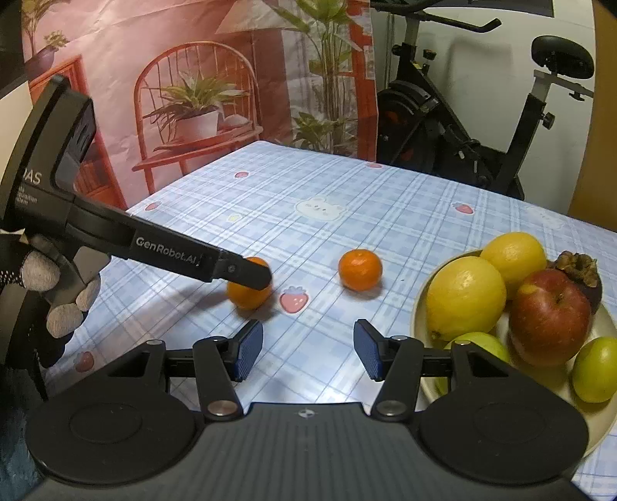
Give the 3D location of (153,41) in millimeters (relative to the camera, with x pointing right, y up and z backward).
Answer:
(-459, 644, -595)

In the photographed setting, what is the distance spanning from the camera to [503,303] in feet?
0.518

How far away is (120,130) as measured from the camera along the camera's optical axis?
70.0cm

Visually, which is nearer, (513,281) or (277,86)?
(513,281)

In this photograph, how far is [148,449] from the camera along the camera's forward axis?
3.9 cm

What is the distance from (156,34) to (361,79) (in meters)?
0.776

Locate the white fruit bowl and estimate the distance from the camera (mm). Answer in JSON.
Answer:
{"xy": [418, 308], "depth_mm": 185}

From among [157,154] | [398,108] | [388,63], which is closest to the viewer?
[157,154]

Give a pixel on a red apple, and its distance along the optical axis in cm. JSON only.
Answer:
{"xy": [549, 315], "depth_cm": 12.4}

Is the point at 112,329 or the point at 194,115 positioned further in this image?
the point at 194,115

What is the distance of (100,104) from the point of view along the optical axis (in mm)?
618

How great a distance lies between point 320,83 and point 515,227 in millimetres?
899

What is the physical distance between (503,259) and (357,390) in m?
0.143

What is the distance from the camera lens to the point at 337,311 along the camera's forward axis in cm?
22.5

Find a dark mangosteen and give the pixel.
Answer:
(582, 273)

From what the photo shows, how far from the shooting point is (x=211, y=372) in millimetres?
71

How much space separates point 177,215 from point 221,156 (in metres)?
0.609

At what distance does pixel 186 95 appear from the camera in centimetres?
75.1

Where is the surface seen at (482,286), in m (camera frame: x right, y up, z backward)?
(0.112, -0.019, -0.157)

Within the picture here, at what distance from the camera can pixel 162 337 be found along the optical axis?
21.8 centimetres
